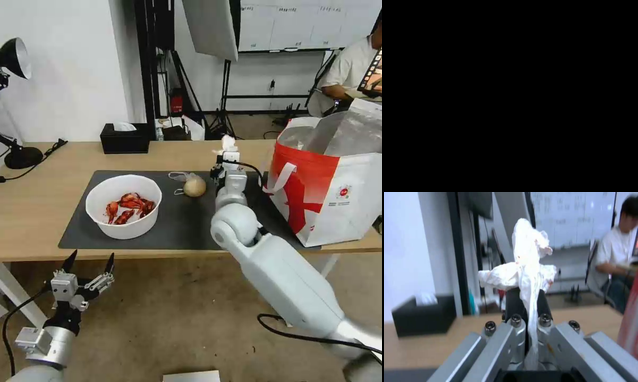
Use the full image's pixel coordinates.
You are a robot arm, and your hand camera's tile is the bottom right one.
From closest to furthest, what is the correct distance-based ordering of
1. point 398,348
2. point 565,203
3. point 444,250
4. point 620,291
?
point 398,348, point 444,250, point 620,291, point 565,203

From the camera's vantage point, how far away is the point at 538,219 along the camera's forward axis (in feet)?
8.311

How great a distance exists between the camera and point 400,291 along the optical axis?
631 millimetres

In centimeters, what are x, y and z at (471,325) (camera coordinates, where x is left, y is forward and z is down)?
(18.8, 59.9, 13.7)

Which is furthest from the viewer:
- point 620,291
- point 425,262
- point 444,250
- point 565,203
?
point 565,203

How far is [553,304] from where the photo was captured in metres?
2.606

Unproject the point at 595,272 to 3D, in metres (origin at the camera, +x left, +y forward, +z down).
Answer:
(-1.122, 1.726, -0.140)

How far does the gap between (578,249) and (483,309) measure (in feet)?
8.456

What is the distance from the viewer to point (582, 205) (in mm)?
2506

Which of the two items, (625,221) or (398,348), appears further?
(625,221)

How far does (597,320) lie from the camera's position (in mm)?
567

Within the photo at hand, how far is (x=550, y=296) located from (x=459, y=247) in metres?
2.522

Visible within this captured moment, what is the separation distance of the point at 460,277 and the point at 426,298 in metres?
0.228

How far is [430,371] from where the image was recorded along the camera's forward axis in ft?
1.293

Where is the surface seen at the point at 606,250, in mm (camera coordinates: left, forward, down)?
(-1190, 1614, -343)

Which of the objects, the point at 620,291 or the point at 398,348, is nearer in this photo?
the point at 398,348

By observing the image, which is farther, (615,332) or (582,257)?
(582,257)

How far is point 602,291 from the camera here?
1685 millimetres

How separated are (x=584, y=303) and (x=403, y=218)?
111.16 inches

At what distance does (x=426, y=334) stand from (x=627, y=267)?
1671 millimetres

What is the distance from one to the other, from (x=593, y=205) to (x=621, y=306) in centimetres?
177.2

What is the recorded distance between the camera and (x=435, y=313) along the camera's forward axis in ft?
1.716

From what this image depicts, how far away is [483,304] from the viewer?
3.462 feet
